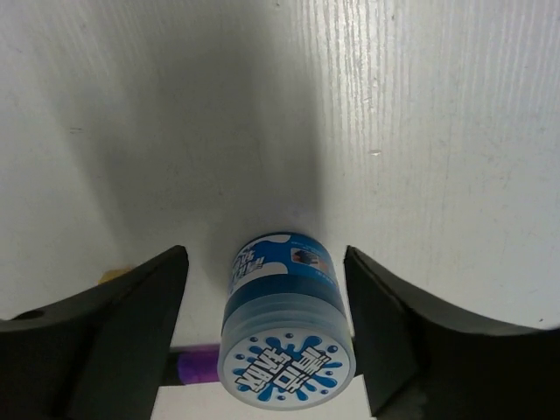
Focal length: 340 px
Operator: Report the depth value at the spot at [424, 390]. Answer in a sentence.
Robot: I'd say 2.7 in.
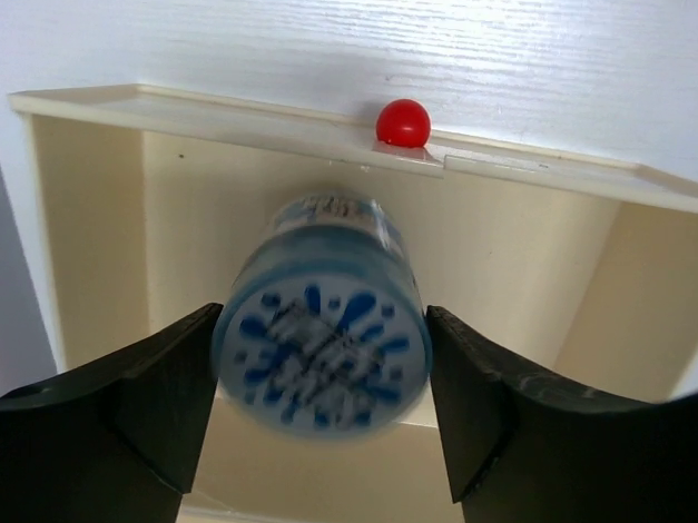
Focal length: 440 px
Operator: Report the depth value at the spot at [40, 126]. Answer in a sentence.
Robot: I'd say 4.8 in.
